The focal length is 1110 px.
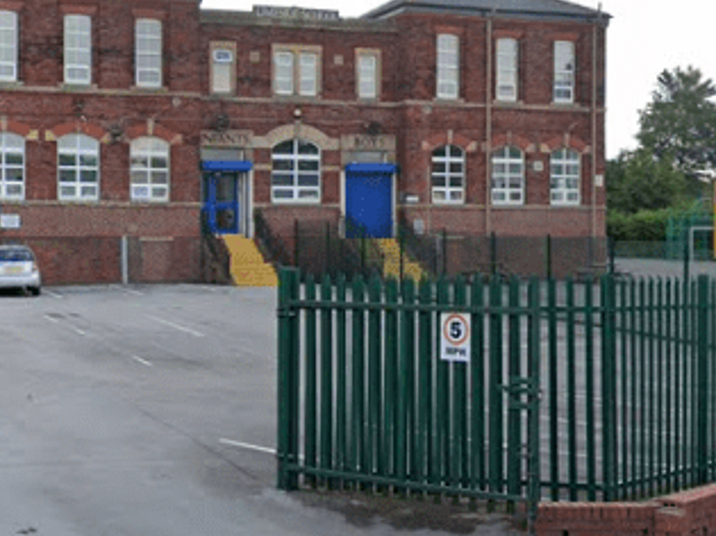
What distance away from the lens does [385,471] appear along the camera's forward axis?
904 cm

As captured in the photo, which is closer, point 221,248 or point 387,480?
point 387,480

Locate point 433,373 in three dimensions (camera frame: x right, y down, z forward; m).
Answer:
(0.57, 0.82, 8.77)

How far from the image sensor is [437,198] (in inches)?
1655

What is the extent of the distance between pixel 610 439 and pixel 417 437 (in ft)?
4.76

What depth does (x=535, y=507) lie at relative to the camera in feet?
27.8

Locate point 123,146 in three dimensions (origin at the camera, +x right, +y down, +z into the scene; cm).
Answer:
(-773, -402, 3617)

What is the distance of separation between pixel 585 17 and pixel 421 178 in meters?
9.38

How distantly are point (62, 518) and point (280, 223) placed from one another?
104 ft

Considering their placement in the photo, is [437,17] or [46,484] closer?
[46,484]

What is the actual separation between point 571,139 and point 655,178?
2299cm

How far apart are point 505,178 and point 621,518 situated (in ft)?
116

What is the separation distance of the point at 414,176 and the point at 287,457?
3249 centimetres

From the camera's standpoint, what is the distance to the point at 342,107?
40752 mm

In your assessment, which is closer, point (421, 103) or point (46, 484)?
point (46, 484)

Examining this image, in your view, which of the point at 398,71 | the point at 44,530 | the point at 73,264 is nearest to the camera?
the point at 44,530

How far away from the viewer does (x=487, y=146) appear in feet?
140

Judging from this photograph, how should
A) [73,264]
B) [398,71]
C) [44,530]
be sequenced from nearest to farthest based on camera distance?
1. [44,530]
2. [73,264]
3. [398,71]

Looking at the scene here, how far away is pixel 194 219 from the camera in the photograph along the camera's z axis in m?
37.2

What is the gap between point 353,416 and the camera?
913 centimetres

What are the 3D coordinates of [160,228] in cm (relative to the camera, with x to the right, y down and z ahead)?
(-658, -133, 3665)

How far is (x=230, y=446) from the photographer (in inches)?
447

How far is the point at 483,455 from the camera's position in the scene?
28.5 ft
